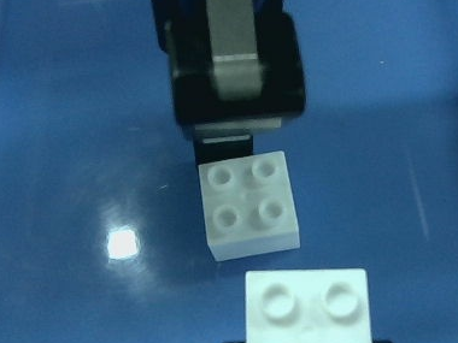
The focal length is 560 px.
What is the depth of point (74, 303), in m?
0.210
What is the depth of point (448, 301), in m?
0.198
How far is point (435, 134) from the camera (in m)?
0.226
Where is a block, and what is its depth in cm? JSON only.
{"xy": [309, 341], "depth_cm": 14.1}
